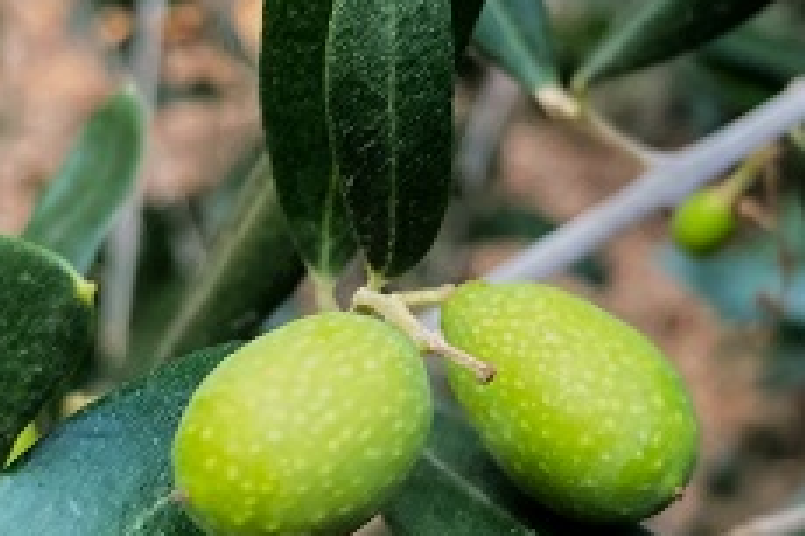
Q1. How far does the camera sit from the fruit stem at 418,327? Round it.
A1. 0.20 m

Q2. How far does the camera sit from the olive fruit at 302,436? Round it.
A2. 0.18 m

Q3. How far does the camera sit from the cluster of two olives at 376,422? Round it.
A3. 0.18 m

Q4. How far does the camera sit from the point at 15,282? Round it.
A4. 0.18 m

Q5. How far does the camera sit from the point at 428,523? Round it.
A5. 0.20 m

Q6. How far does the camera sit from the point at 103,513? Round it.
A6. 0.19 m

